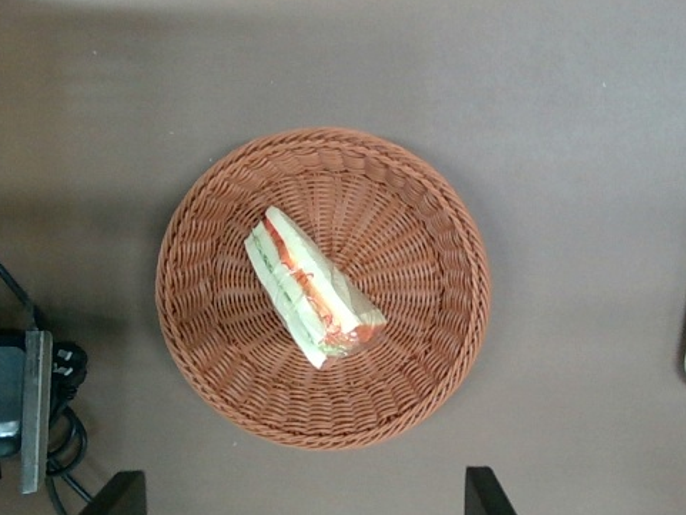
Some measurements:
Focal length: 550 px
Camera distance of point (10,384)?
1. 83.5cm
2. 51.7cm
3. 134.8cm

2. 51.7cm

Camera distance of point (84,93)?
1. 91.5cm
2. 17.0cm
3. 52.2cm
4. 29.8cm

3. 52.2cm

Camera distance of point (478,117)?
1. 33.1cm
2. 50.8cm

2. 50.8cm

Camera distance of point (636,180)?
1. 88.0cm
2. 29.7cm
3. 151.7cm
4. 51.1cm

4. 51.1cm

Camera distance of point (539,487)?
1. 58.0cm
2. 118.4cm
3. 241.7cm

1. 58.0cm

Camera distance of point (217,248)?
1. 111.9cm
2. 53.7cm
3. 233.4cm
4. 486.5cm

2. 53.7cm

